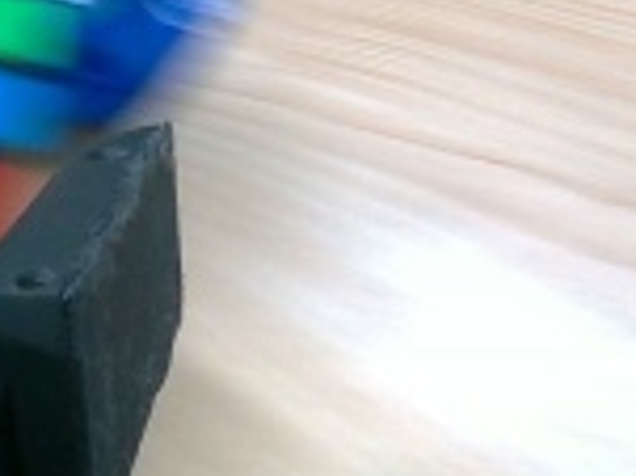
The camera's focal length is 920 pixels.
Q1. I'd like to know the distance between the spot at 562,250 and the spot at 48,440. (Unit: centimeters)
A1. The Euclidean distance from the spot at 562,250 to the spot at 48,440 measures 16.7 cm.

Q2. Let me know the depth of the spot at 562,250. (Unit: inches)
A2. From the lens, the spot at 562,250 is about 8.7 in away.

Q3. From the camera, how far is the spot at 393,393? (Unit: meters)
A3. The depth of the spot at 393,393 is 0.216 m.

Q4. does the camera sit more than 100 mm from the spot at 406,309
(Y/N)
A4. Y

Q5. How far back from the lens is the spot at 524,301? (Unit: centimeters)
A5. Along the camera's viewing axis, the spot at 524,301 is 21.7 cm out.

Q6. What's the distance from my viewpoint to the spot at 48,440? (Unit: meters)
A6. The depth of the spot at 48,440 is 0.074 m.

